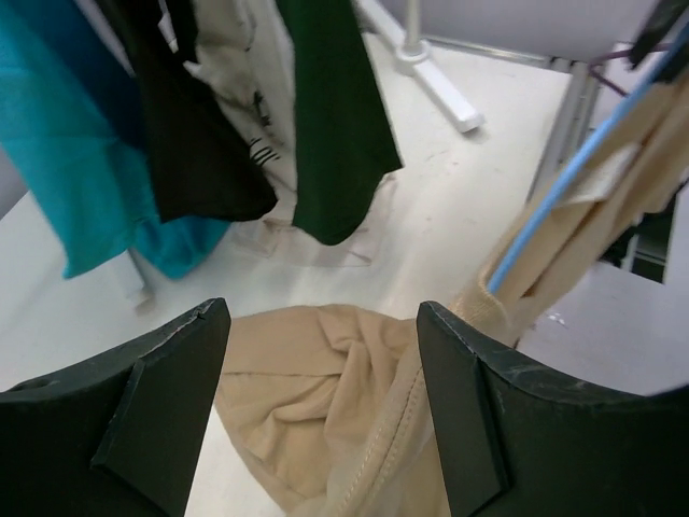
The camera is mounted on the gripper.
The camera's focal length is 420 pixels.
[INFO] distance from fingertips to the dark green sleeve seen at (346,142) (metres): 0.250
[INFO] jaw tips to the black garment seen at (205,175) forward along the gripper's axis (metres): 0.208
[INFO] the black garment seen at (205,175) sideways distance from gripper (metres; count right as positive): -0.110
